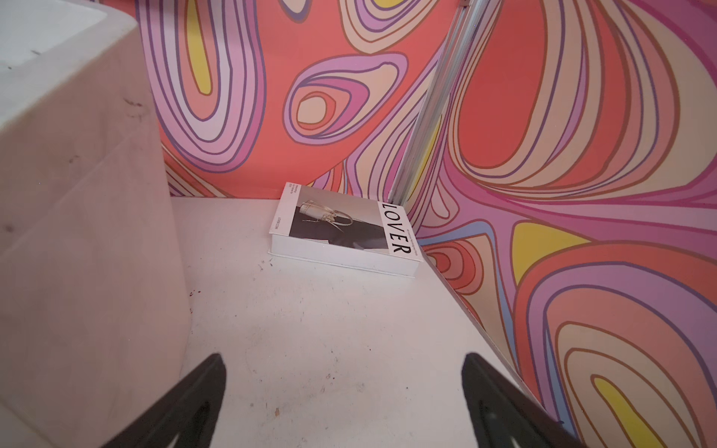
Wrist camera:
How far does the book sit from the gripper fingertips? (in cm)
Measured from the fingertips, the book is 36.3 centimeters away.
